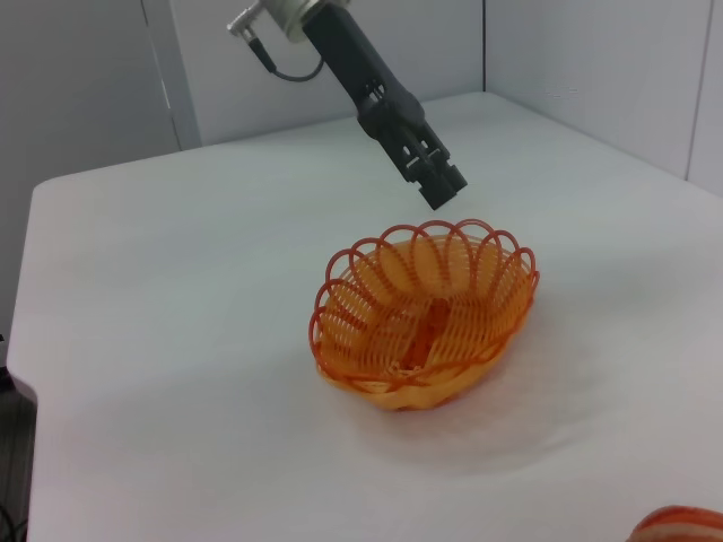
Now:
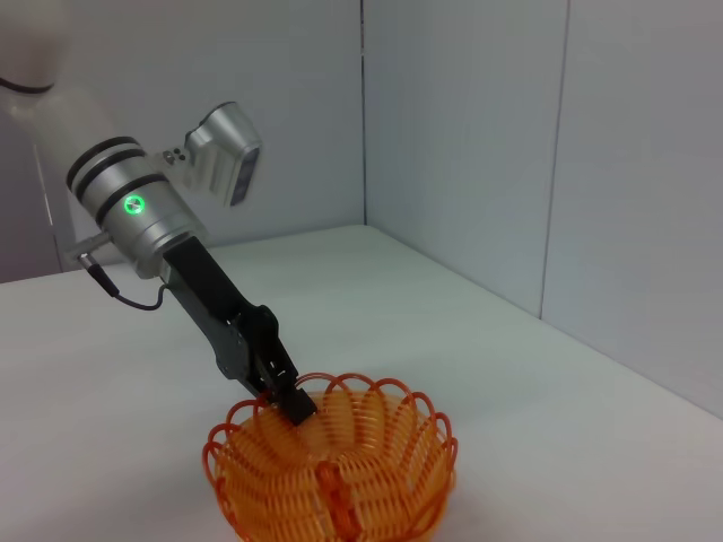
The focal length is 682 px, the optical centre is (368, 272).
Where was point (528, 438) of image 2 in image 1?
[676, 299]
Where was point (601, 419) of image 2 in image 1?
out of view
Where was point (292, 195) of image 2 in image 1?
[405, 61]
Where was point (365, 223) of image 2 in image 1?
[484, 89]
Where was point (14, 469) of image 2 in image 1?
[163, 323]
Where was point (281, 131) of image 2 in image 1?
out of view
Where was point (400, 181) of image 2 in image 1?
[524, 37]
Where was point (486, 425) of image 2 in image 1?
[628, 286]
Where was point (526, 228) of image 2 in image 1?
[675, 78]
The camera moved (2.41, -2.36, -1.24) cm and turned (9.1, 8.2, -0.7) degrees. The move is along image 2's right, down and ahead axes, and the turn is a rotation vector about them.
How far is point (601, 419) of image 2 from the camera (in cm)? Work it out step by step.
In image 1: out of view, so can't triangulate
Depth ≈ 51.3 cm
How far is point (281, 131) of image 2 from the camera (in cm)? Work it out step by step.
In image 1: out of view, so can't triangulate
Depth ≈ 87.7 cm
